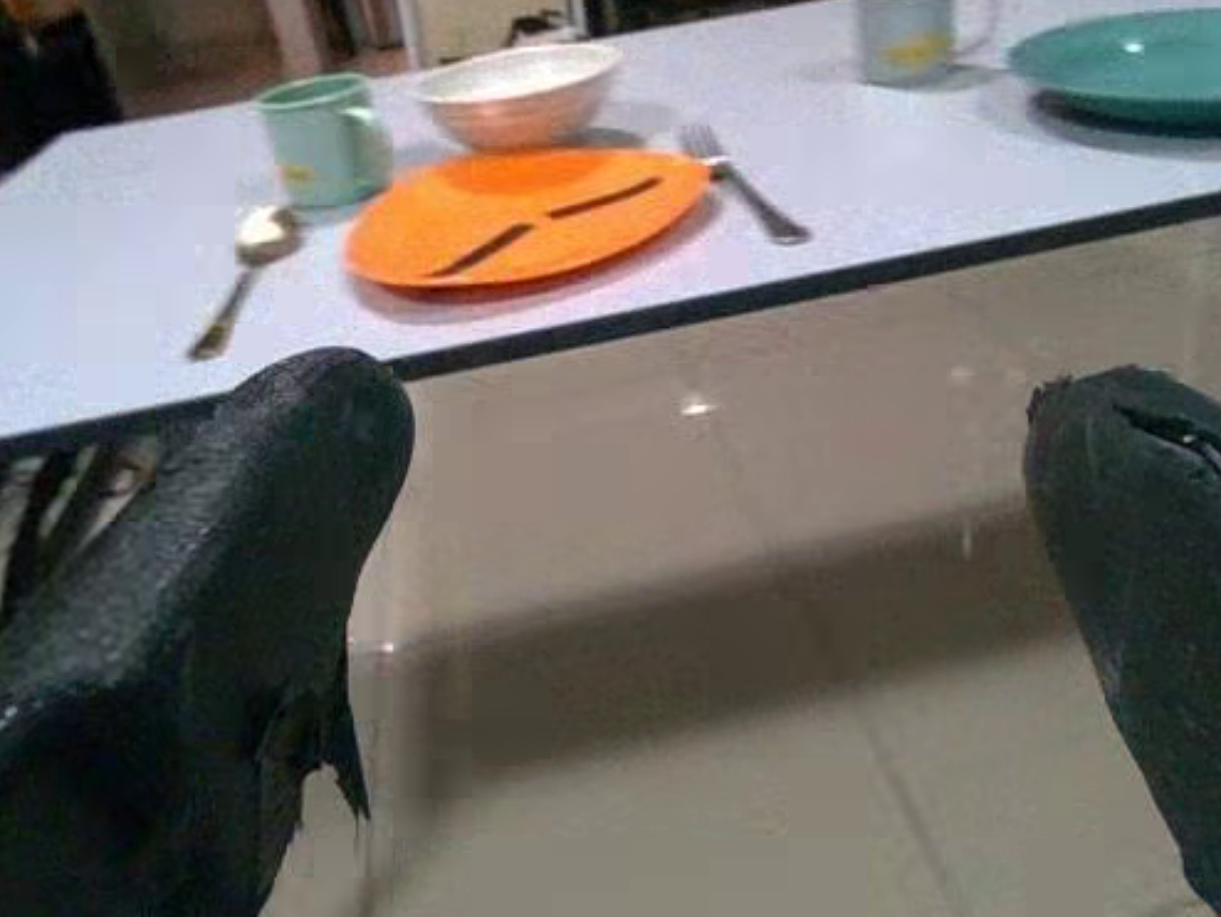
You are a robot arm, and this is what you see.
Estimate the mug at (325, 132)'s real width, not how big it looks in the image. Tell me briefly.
I'd estimate 2.9 inches.
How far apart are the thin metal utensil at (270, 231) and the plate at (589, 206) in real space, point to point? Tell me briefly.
Just about 7.6 inches.
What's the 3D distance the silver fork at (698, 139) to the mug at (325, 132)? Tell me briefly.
About 9.7 inches, straight-line.
